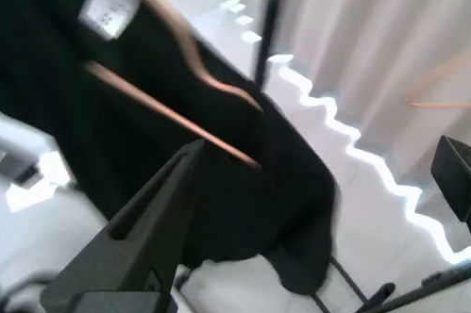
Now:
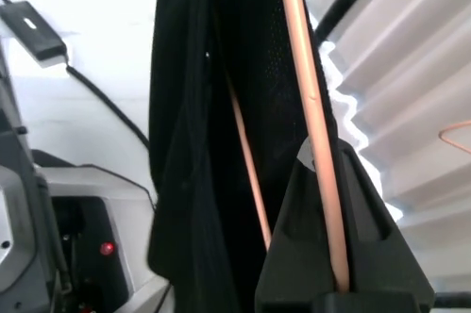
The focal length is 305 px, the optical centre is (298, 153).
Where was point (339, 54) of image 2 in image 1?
[298, 61]
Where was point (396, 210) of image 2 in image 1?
[414, 186]
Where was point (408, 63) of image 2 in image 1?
[364, 43]
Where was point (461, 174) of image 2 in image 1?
[459, 126]
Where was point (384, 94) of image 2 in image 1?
[355, 81]
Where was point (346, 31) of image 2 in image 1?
[297, 37]
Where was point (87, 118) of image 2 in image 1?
[80, 220]
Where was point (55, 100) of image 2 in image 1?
[44, 216]
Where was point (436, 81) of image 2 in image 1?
[397, 48]
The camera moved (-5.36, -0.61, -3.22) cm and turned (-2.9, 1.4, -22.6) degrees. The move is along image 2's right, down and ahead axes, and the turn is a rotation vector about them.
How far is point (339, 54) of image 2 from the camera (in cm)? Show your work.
Same point in image 1: (298, 61)
Lens distortion: small
Without the rotation = (298, 61) rotated by (2.9, -1.4, 22.6) degrees = (330, 50)
Shift in x = 330 - 339 = -9 px, too small to triangulate
Depth by eye ≈ 167.4 cm
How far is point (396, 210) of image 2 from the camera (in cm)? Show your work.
Same point in image 1: (414, 186)
Lens distortion: small
Without the rotation = (414, 186) rotated by (2.9, -1.4, 22.6) degrees = (387, 211)
Shift in x = 387 - 396 = -9 px, too small to triangulate
Depth by eye ≈ 149.2 cm
